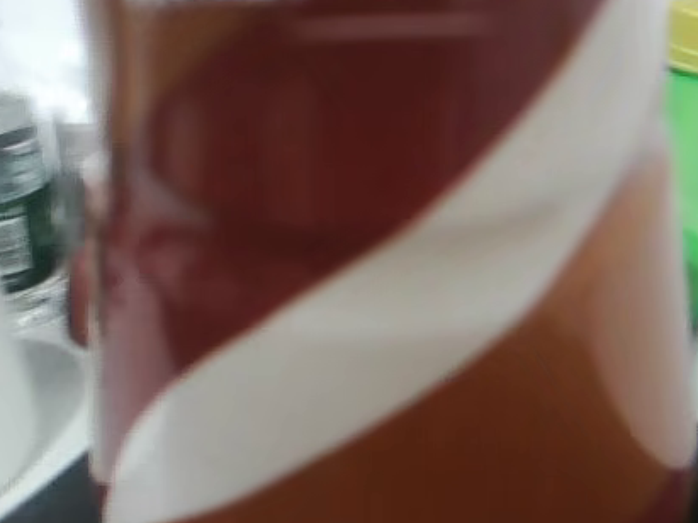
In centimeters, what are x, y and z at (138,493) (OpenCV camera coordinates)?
(-1.9, 2.1, 7.6)

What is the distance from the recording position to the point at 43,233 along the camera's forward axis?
469mm

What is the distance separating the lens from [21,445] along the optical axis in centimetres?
39.3

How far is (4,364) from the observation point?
1.242 feet

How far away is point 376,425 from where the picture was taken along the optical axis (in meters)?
0.06

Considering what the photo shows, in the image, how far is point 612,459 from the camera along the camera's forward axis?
0.244ft

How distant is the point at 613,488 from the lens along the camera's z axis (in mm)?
74

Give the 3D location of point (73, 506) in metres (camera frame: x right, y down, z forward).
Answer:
(-0.028, 0.025, 0.088)

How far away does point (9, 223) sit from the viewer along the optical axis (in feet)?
1.48

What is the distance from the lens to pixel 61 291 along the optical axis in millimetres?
486

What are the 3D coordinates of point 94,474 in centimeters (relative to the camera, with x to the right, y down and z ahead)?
(-2.7, 2.3, 9.3)

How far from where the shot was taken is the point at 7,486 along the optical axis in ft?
1.25
